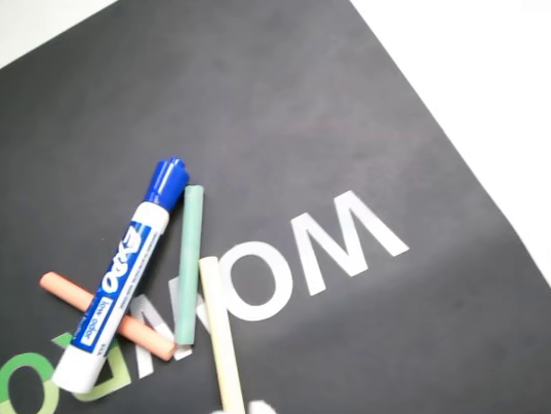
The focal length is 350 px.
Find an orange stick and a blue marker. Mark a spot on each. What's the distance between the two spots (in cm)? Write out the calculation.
Orange stick: at (63, 291), depth ≈ 18.7 cm
Blue marker: at (121, 275), depth ≈ 16.6 cm
Gap in the image plane ≈ 3.8 cm
Depth gap = 18.7 − 16.6 = 2.1 cm
Distance = √(gap in the image plane² + depth gap²) = √(3.8² + 2.1²) = 4.3 cm
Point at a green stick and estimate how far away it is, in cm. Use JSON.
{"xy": [190, 262], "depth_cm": 17.7}
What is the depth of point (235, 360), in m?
0.174
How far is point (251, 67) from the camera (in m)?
0.199
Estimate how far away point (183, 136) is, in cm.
19.9
